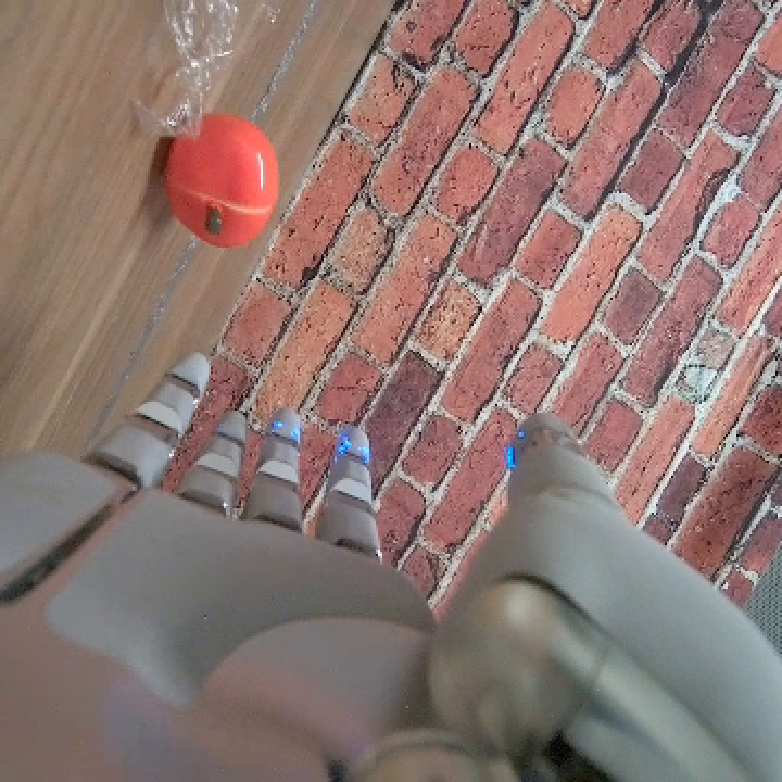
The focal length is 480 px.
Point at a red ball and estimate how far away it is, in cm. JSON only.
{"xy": [222, 166], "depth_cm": 22.8}
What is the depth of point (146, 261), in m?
0.28
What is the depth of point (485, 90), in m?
0.60
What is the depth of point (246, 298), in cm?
59.9
